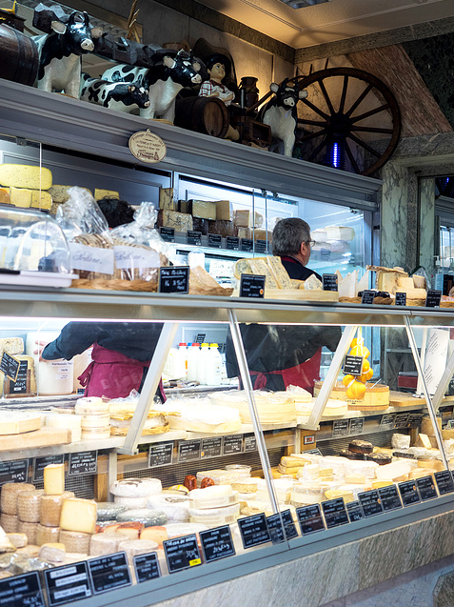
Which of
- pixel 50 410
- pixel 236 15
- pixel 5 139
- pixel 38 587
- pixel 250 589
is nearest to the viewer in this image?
pixel 38 587

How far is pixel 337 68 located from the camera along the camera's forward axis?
5554 millimetres

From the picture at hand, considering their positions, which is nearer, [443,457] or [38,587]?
[38,587]

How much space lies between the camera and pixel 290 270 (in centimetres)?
337

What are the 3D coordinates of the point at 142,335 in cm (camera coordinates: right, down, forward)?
(-26, 10, 198)

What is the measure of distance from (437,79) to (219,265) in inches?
97.8

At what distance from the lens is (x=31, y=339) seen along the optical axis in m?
1.88

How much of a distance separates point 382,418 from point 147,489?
4.02 feet

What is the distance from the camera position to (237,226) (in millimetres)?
4445

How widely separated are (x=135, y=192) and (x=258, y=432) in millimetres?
2481

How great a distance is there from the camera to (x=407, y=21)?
531cm

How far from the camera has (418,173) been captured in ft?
19.1

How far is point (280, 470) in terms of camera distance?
7.73 feet

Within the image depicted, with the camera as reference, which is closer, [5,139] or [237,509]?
[237,509]

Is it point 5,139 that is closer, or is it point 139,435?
point 139,435

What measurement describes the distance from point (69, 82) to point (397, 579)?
9.56 ft

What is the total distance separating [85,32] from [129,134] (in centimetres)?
62

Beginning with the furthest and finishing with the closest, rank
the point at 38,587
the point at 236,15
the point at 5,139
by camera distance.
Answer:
1. the point at 236,15
2. the point at 5,139
3. the point at 38,587

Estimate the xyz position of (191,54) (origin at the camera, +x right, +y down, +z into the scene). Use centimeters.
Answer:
(-22, -153, 403)

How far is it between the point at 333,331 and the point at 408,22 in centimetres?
386

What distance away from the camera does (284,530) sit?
186cm

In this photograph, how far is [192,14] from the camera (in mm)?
5002

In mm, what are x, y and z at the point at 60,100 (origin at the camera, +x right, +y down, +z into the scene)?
(-884, -1076, 3460)
